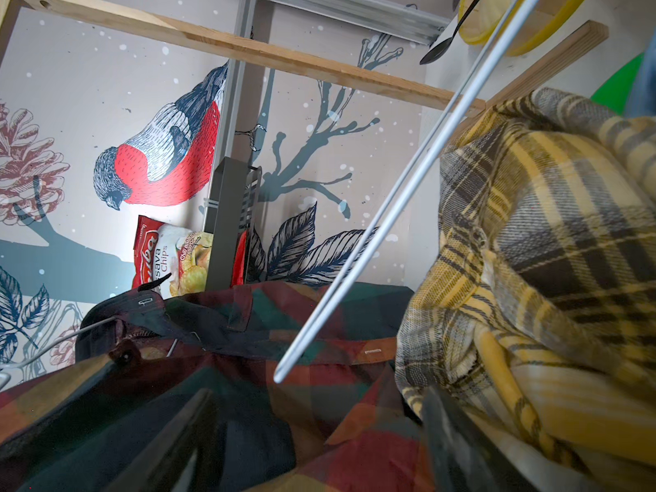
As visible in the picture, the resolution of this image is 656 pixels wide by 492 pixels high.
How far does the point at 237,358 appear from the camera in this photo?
0.29 meters

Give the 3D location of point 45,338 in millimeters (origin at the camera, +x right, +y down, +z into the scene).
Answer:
(-538, 164, 500)

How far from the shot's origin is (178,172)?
1.859 ft

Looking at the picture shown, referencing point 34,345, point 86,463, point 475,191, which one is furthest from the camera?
point 34,345

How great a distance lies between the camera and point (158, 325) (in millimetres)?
309

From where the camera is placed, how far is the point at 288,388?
0.946 ft

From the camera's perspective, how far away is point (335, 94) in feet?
2.16

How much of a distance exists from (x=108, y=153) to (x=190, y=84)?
214 millimetres

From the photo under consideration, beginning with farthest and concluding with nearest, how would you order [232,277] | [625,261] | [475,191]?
[232,277], [475,191], [625,261]

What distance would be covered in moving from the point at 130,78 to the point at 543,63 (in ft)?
2.30

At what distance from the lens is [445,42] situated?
431mm

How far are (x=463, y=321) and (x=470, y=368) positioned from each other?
0.108ft

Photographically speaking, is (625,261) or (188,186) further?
(188,186)

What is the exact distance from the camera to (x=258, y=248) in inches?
23.68

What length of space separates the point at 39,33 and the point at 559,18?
861 millimetres

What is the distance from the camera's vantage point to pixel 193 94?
575 millimetres

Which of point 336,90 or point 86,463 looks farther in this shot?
point 336,90

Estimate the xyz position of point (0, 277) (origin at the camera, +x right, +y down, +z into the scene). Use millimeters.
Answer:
(-614, 55, 487)

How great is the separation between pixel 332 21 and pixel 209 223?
54.0 cm

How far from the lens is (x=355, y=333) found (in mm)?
348

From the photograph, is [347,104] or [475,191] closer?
[475,191]

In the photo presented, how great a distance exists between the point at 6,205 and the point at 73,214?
11.3 cm

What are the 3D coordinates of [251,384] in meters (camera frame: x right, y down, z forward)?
(-0.077, 0.129, 0.275)
